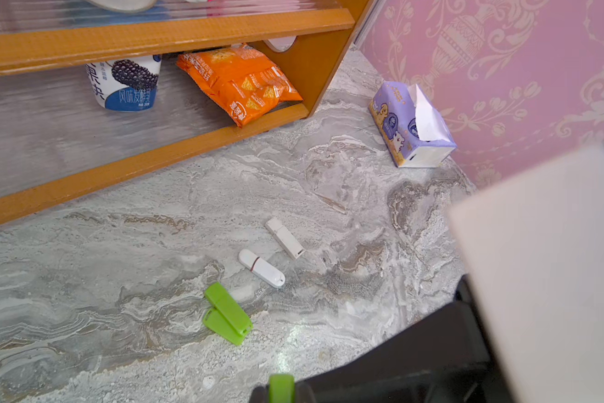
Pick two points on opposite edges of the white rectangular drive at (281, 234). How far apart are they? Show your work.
Actual size ~ 5.5 cm
Opposite edges: (269, 220), (300, 256)
Size in pixels = sqrt((300 - 269)**2 + (256 - 220)**2) = 48 px
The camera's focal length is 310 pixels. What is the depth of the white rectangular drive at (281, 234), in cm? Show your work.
Depth = focal length * actual size / size in pixels = 310 * 5.5 / 48 = 35.5 cm
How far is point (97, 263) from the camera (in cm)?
29.6
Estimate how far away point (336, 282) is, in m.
0.38
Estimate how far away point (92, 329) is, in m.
0.27
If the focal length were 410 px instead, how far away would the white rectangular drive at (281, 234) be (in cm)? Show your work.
Depth = focal length * actual size / size in pixels = 410 * 5.5 / 48 = 47.0 cm
